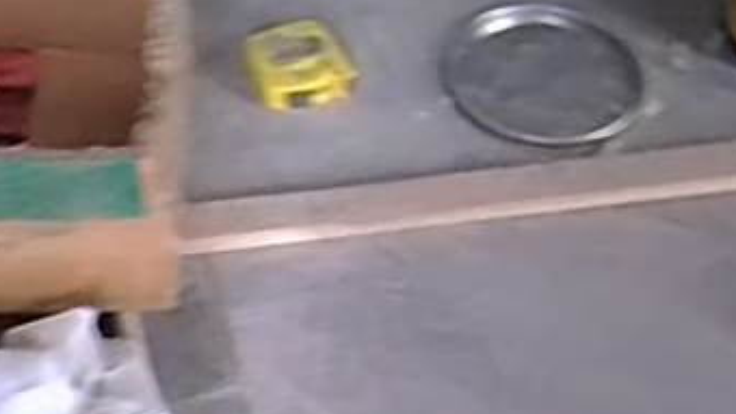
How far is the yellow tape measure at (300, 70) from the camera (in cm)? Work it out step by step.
Opposite edges: (245, 66), (356, 67)
Physical size ≈ 7.3 cm
Size in the image = sqrt((356 - 245)^2 + (67 - 66)^2) = 111 px
Focal length ≈ 1270 px
Distance = focal length * physical size / size in the image = 1270 * 7.3 / 111 = 83.5 cm
